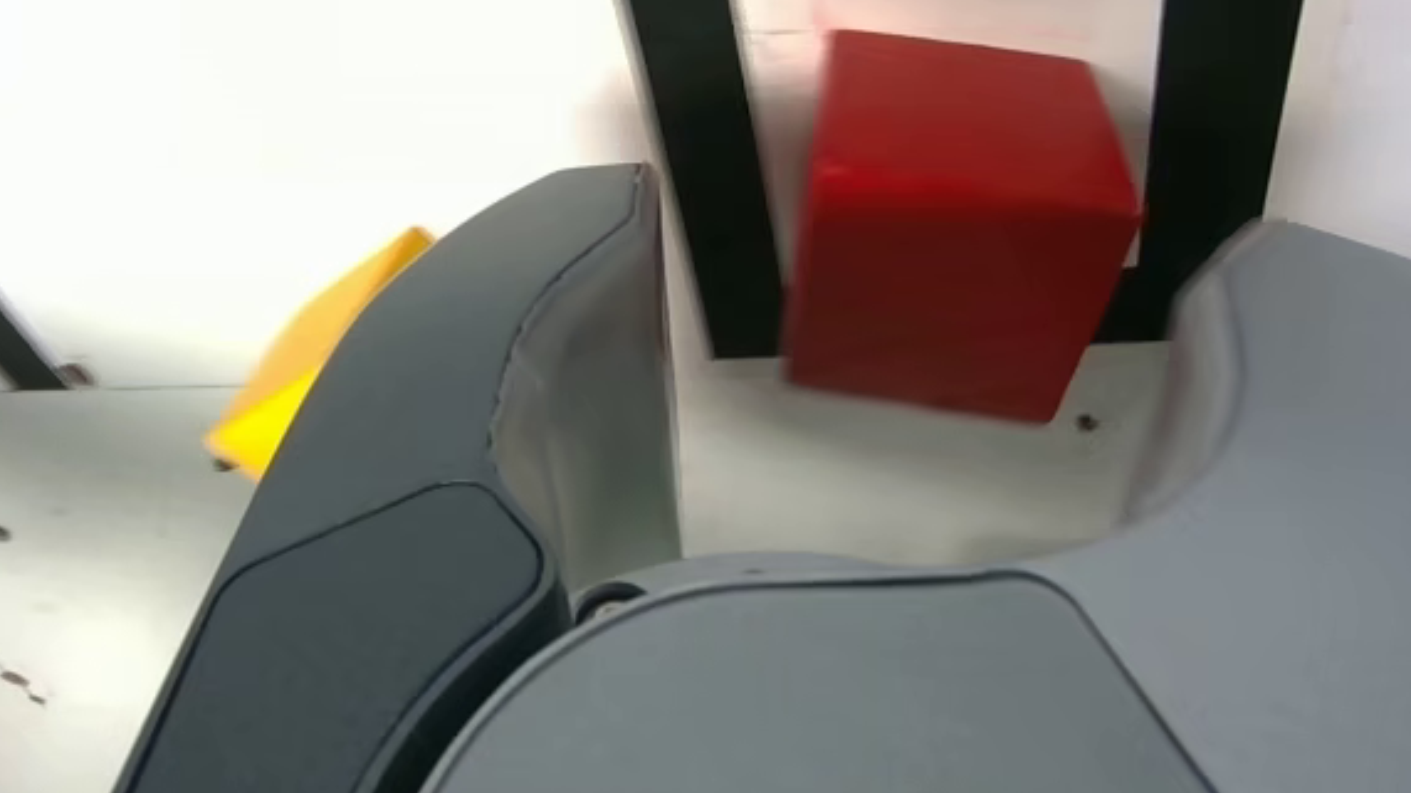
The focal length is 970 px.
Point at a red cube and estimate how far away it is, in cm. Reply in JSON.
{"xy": [960, 221], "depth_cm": 12.0}
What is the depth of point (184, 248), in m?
0.206
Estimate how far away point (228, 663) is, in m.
0.065
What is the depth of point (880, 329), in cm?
13.3
